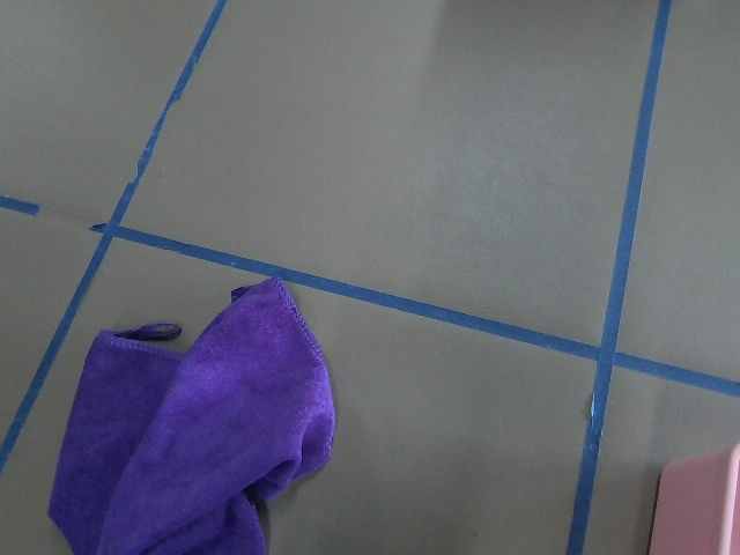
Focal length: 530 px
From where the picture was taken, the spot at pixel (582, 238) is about 0.41 meters away.
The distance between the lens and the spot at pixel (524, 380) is 0.38 meters.
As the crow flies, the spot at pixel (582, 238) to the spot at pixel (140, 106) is 0.40 meters.
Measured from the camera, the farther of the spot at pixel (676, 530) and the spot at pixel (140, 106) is the spot at pixel (140, 106).
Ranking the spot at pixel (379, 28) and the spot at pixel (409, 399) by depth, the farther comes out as the spot at pixel (379, 28).
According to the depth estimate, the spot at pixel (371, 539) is 0.35 meters from the camera.
